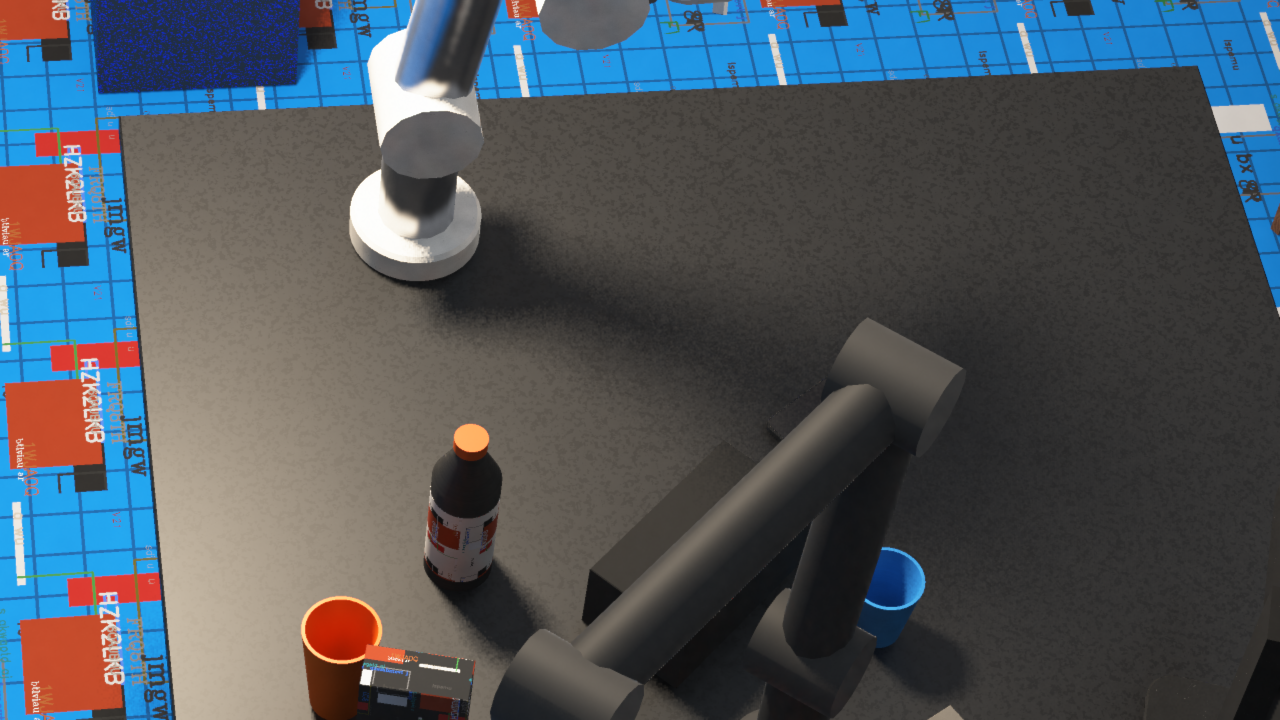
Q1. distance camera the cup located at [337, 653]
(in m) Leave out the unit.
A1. 3.23

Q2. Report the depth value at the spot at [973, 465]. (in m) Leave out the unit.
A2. 3.47

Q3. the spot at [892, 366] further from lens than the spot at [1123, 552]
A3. No

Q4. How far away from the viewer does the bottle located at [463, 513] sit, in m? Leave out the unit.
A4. 3.23

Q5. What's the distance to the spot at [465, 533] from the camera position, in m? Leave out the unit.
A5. 3.25

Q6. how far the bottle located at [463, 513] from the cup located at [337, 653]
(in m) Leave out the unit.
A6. 0.16

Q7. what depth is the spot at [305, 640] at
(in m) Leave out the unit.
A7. 3.15

